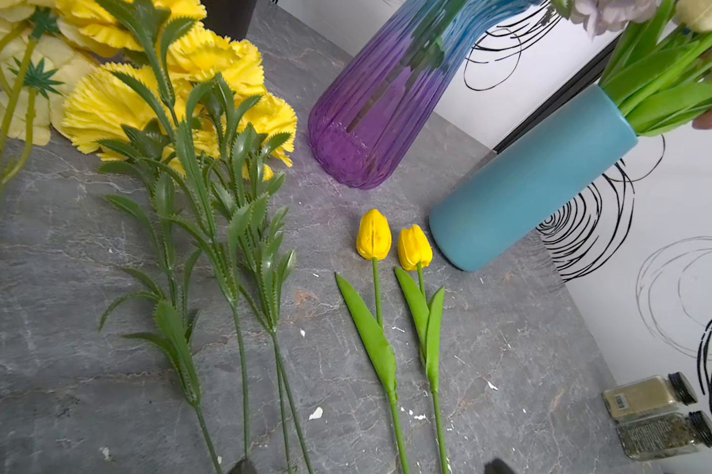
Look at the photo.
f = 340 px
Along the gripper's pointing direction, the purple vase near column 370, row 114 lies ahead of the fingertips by 29 cm.
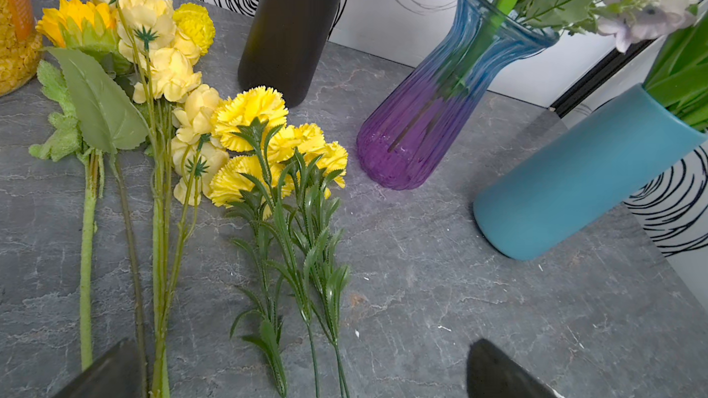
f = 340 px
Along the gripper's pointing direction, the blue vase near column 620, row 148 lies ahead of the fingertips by 23 cm.
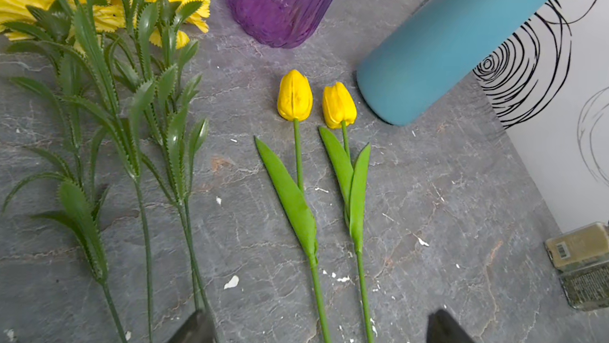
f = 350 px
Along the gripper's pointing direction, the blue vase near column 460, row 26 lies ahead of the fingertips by 30 cm.
